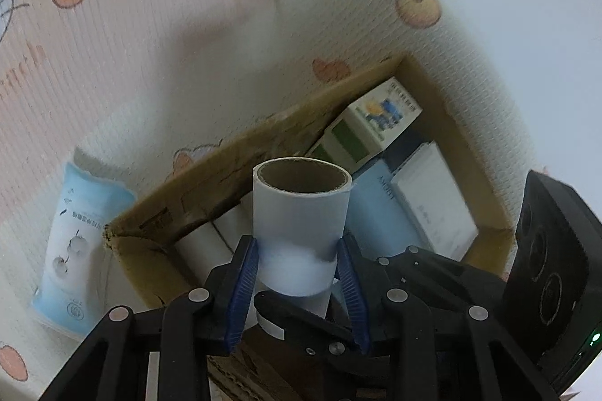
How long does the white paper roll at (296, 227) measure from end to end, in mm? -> Maybe 70 millimetres.
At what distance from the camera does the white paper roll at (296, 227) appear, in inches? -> Roughly 4.4 inches from the viewpoint.
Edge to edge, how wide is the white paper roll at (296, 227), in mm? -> Looks like 40 millimetres.
